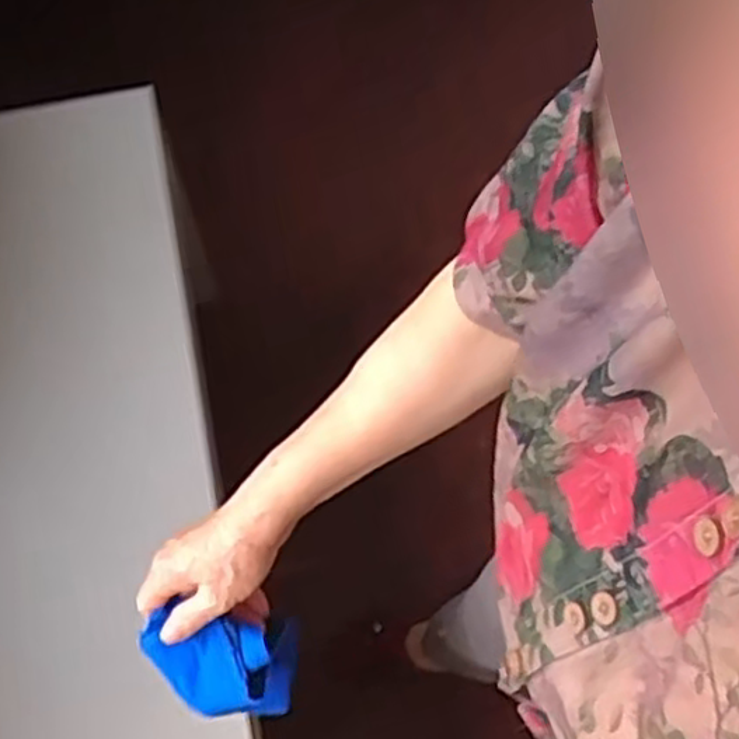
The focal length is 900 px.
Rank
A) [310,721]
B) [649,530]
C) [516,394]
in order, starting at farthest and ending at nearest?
1. [310,721]
2. [516,394]
3. [649,530]

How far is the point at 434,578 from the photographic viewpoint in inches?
50.85

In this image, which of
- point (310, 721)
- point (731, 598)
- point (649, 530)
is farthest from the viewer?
point (310, 721)

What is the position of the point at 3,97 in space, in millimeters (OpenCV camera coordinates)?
(-915, -680, 2203)

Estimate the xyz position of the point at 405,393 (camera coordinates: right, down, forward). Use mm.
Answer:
(22, 14, 539)

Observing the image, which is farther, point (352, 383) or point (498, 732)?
point (498, 732)

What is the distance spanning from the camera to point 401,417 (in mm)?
548

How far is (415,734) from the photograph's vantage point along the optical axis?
1233 mm

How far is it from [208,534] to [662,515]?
34.4 cm

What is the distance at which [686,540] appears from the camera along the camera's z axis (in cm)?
31.4

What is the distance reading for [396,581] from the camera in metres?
1.285

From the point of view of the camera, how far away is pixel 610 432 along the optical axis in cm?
34.8

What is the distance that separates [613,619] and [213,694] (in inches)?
14.50

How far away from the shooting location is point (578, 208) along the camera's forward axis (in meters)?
0.369

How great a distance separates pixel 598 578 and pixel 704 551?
64 millimetres

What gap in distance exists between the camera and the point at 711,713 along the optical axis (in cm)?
30.5

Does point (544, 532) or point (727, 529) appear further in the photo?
point (544, 532)

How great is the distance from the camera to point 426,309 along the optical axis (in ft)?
1.771

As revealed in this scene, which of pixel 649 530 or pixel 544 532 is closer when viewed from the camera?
pixel 649 530

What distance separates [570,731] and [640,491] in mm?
113

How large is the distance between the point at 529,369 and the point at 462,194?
2133 mm

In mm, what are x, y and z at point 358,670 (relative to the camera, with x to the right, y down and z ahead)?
(-16, 418, 1252)

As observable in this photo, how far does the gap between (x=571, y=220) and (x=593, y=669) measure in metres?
0.183
